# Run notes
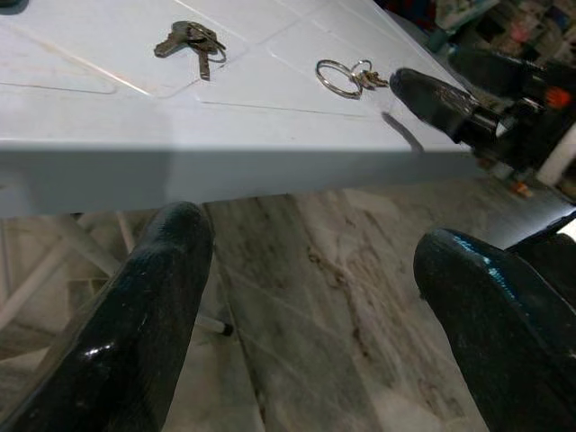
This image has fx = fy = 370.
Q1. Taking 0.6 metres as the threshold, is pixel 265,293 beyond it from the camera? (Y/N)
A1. Y

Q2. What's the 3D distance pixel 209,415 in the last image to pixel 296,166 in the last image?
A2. The distance of pixel 209,415 in the last image from pixel 296,166 in the last image is about 0.76 metres.

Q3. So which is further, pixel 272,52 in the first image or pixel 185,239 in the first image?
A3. Of the two, pixel 272,52 in the first image and pixel 185,239 in the first image, the farther is pixel 272,52 in the first image.

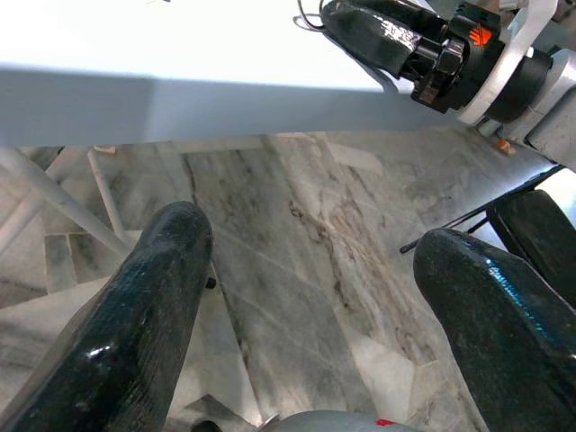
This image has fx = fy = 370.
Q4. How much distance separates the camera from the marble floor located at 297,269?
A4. In this image, the depth of the marble floor located at 297,269 is roughly 1.05 metres.

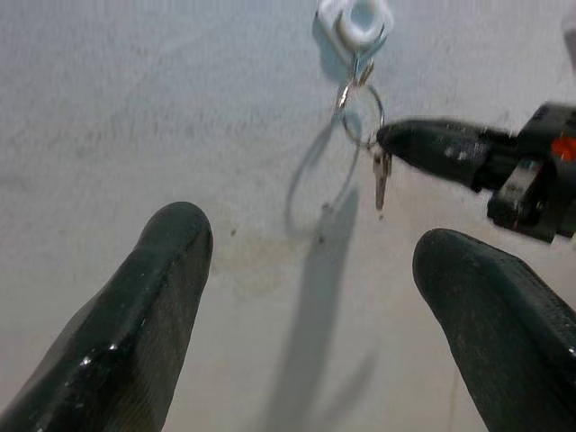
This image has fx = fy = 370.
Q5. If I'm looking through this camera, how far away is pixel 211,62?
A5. Relative to the camera, pixel 211,62 sits at a depth of 0.20 metres.

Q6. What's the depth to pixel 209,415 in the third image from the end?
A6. Pixel 209,415 in the third image from the end is at a depth of 0.79 metres.

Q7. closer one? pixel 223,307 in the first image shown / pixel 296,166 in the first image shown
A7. Between pixel 223,307 in the first image shown and pixel 296,166 in the first image shown, the lens is nearest to pixel 296,166 in the first image shown.

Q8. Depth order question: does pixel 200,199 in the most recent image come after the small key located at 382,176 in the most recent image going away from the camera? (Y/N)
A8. N

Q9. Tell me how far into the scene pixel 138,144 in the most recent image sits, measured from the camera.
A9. The range from the camera to pixel 138,144 in the most recent image is 0.20 metres.

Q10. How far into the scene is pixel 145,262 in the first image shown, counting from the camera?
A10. Pixel 145,262 in the first image shown appears at a camera distance of 0.07 metres.

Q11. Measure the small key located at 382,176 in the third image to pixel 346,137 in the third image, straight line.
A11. From the small key located at 382,176 in the third image to pixel 346,137 in the third image it is 0.04 metres.

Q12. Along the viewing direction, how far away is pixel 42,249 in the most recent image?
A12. Pixel 42,249 in the most recent image lies at roughly 0.20 metres from the camera.

